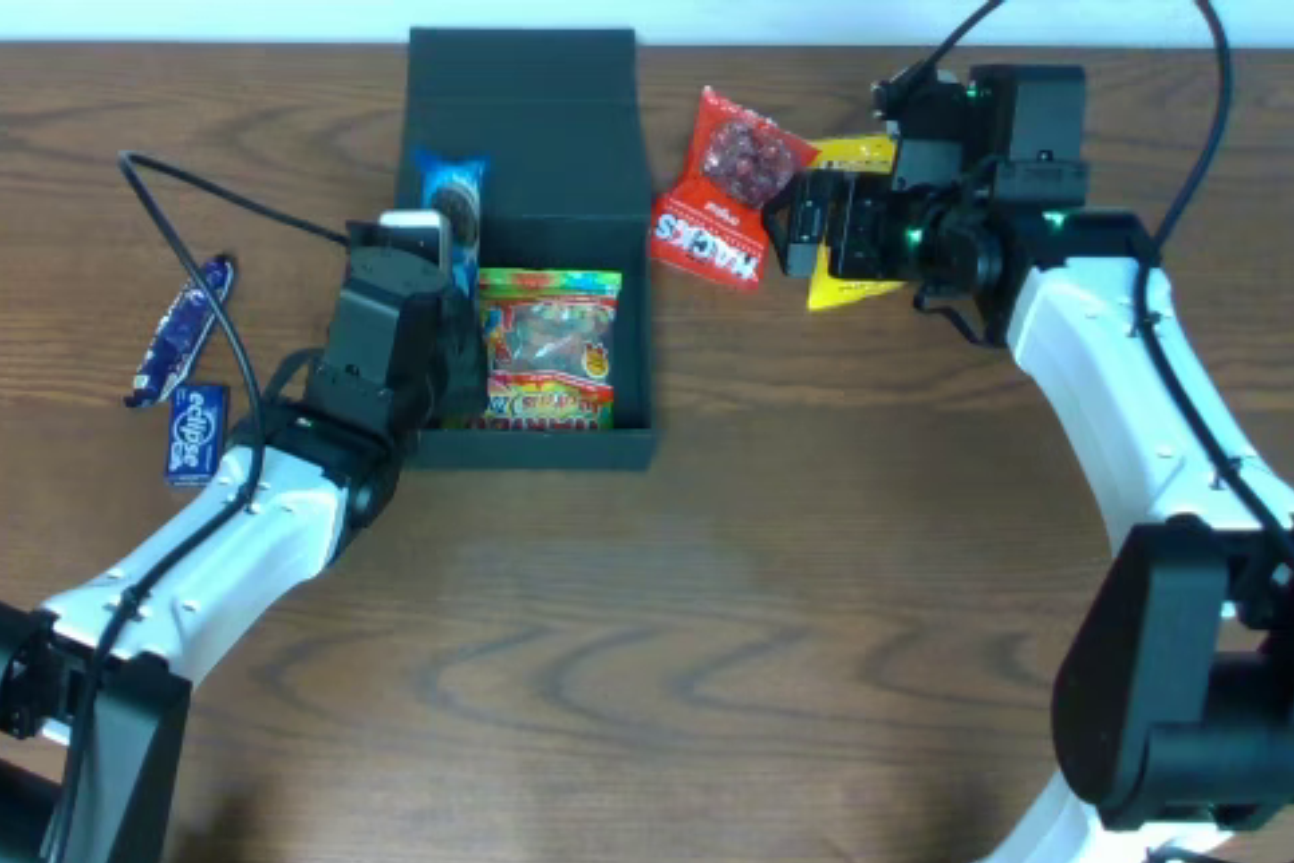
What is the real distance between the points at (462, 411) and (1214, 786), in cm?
47.5
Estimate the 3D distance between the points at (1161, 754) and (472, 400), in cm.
45.3
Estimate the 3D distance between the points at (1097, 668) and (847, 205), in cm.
36.4
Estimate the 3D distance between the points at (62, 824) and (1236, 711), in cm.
44.7
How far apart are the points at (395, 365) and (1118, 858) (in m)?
0.426
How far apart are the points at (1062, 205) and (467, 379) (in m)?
0.360
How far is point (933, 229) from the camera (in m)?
0.729
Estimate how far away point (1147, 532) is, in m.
0.460
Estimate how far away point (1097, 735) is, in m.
0.494
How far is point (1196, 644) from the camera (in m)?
0.457
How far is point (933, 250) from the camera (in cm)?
73.3
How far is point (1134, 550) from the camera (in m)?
0.464
